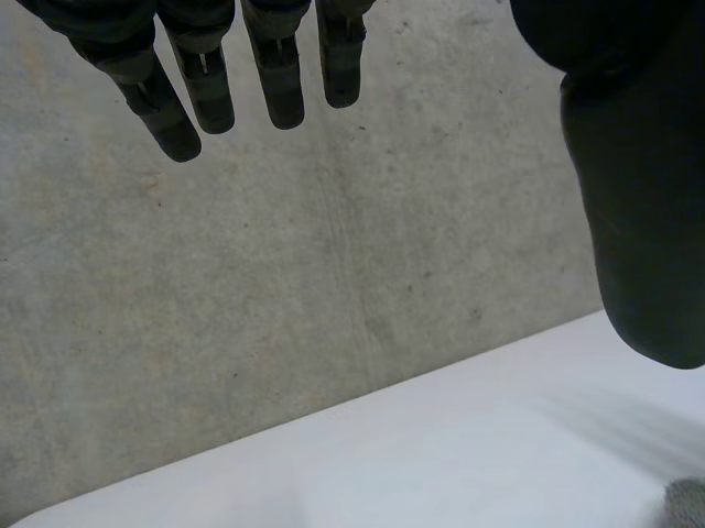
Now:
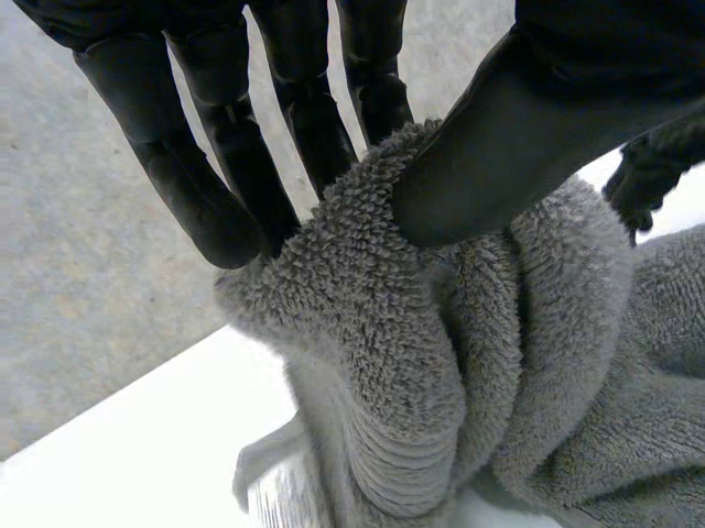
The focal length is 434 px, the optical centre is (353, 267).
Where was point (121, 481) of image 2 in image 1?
out of view
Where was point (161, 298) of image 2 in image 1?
[244, 376]
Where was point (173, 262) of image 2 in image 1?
[266, 342]
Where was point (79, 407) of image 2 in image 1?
[135, 469]
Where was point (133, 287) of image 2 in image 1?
[222, 359]
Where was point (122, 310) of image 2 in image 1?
[205, 380]
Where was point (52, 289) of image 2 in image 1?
[147, 344]
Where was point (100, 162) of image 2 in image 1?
[228, 233]
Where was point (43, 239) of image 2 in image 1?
[155, 294]
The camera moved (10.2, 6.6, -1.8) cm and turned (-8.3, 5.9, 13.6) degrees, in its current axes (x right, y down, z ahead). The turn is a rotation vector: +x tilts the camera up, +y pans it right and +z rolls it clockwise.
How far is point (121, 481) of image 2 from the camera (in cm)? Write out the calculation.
Match in image 1: out of view, so can't triangulate
Estimated depth: about 47.5 cm
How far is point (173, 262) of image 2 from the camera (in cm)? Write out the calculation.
Match in image 1: (266, 342)
Lens distortion: small
With the camera's turn undone = (266, 342) rotated by (8.3, -5.9, -13.6) degrees = (234, 304)
Shift in x = 234 - 173 = 61 px
Pixels from centre = 234 - 353 = -119 px
Depth = (focal length * move right - pixels from centre * move ahead) / shift = (434 * 10.2 - (-119) * (-1.8)) / 61 = (4426.8 - 214.2) / 61 = 4212.6 / 61 = 69.1 cm
